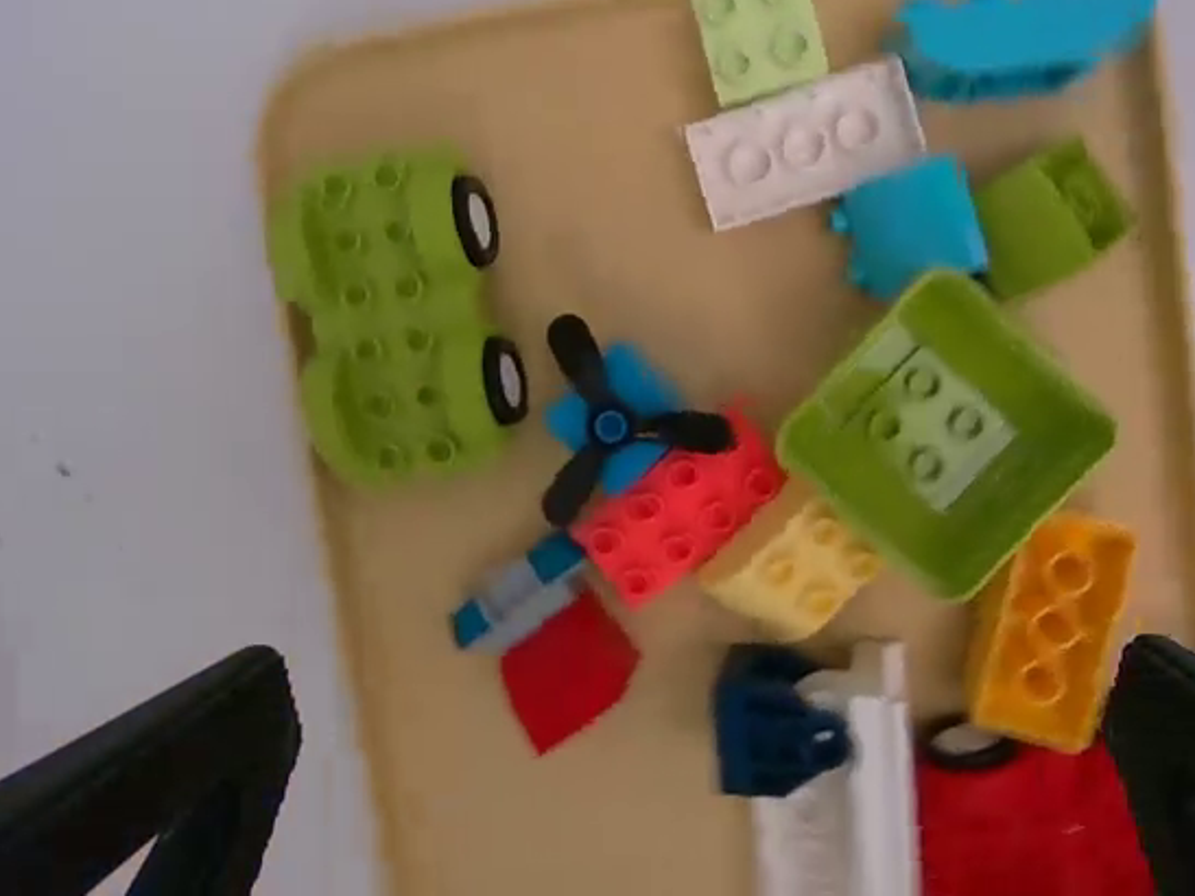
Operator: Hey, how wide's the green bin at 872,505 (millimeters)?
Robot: That'd be about 66mm.
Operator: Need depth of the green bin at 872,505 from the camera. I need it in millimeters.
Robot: It's about 231mm away.
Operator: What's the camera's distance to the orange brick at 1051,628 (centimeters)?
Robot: Somewhere near 24.4cm.
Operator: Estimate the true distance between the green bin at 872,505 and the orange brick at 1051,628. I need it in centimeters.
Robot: roughly 6.8cm
